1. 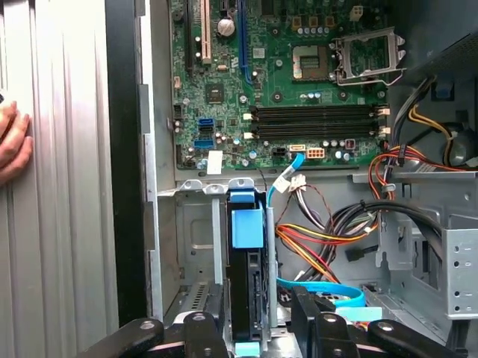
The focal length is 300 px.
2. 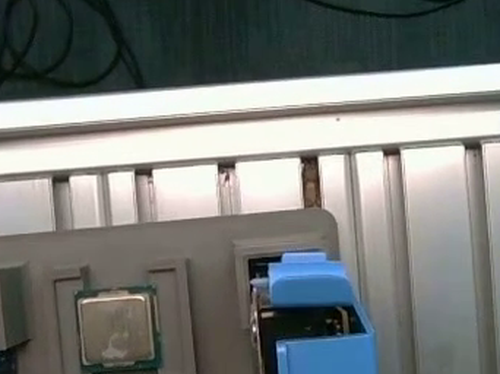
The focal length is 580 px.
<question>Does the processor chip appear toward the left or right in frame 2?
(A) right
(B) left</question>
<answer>B</answer>
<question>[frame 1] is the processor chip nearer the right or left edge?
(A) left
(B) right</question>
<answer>B</answer>
